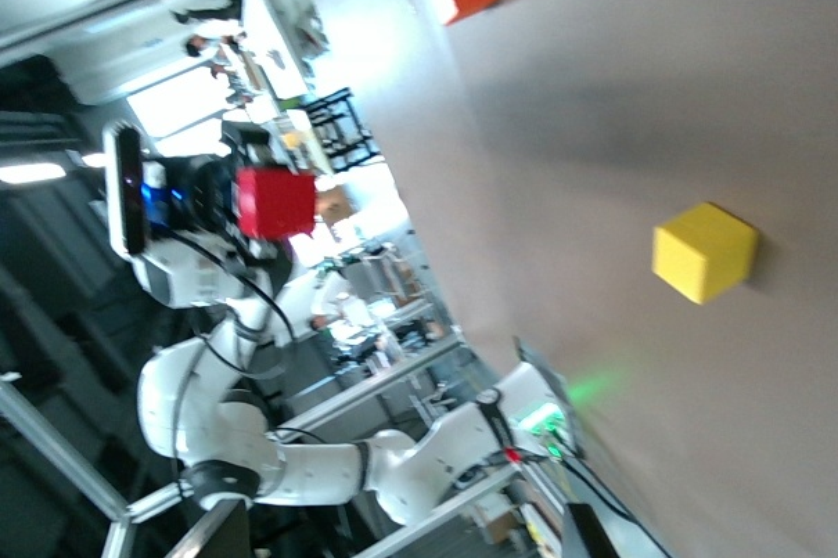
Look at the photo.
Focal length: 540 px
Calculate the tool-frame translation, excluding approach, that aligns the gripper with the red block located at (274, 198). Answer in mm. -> It's 130 millimeters to the left and 127 millimeters up.
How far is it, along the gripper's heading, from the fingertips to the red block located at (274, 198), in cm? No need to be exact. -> 30 centimeters along the approach axis.
